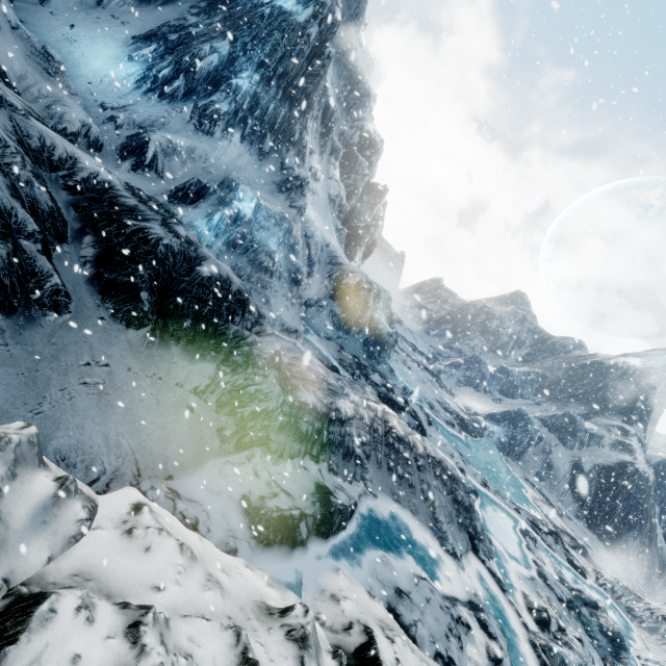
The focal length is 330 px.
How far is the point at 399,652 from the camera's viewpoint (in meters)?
6.30

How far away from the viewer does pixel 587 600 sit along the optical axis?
16.6m

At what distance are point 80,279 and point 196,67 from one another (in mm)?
21238

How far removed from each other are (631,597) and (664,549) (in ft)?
113

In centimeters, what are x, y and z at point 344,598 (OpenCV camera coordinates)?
(25, 555, 695)

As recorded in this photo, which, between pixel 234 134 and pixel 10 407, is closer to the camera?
pixel 10 407

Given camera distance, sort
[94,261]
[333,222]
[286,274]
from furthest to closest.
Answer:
[333,222]
[286,274]
[94,261]

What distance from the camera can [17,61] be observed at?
48.5ft

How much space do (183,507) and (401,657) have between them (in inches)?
194

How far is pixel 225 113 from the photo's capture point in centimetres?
2178

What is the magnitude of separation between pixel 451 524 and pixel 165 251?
1401 centimetres

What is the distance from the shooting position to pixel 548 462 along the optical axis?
44094 millimetres

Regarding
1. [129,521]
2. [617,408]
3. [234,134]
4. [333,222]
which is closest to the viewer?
[129,521]

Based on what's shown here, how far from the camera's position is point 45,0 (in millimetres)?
20016

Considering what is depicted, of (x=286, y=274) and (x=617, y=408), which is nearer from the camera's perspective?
(x=286, y=274)

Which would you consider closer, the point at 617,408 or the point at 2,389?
the point at 2,389

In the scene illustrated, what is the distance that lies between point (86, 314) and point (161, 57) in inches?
928

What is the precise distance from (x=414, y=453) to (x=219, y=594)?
1109cm

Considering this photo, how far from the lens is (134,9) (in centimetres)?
2298

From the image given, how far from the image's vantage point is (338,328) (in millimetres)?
24625

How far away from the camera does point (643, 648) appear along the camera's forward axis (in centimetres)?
1973

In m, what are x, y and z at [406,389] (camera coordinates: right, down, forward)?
(5.92, 4.58, 26.89)

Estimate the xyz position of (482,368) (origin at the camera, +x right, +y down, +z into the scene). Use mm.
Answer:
(25855, 6216, 57656)
